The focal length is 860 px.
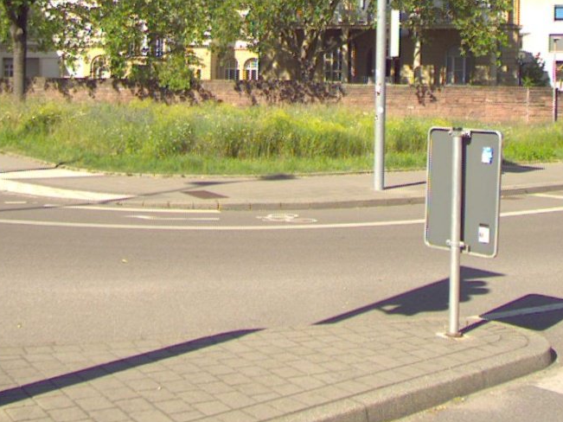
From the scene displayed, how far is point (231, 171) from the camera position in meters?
16.3

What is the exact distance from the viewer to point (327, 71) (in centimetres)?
5487

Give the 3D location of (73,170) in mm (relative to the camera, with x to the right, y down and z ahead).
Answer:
(-3875, -696, 15662)

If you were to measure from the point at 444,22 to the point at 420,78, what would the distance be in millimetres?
3541

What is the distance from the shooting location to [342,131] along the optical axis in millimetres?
20416

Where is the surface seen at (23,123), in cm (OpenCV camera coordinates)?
(-637, -203, 2059)

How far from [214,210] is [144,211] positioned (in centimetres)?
111

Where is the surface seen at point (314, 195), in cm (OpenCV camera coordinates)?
(51, -24, 1404)

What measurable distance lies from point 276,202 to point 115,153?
5069mm

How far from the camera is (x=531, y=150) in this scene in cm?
2348

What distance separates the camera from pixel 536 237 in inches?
426

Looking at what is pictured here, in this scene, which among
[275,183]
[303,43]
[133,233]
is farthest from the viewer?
[303,43]

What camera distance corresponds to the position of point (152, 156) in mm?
16769

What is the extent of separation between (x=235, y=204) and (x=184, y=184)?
170cm

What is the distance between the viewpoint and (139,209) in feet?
39.8

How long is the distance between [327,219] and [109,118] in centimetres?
946

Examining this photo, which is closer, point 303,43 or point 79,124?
point 79,124

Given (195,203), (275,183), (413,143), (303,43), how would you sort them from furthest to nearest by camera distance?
(303,43), (413,143), (275,183), (195,203)

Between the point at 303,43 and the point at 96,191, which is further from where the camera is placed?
the point at 303,43

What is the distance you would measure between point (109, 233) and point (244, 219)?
238cm

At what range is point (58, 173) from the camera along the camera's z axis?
1530 cm

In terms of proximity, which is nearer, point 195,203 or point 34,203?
point 34,203

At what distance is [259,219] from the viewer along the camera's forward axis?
11.7m
